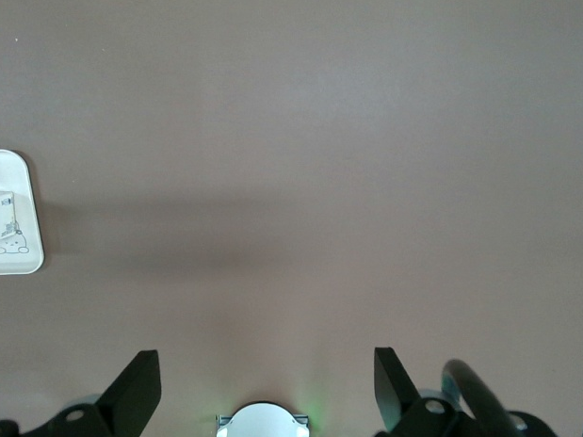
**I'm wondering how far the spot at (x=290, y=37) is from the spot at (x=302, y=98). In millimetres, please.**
96 mm

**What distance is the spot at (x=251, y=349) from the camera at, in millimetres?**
700 mm

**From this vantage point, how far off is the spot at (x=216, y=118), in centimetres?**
60.5 cm

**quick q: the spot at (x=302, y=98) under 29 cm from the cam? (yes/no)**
No

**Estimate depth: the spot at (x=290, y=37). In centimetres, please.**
57.9 cm

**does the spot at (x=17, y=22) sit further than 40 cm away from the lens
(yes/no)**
Yes

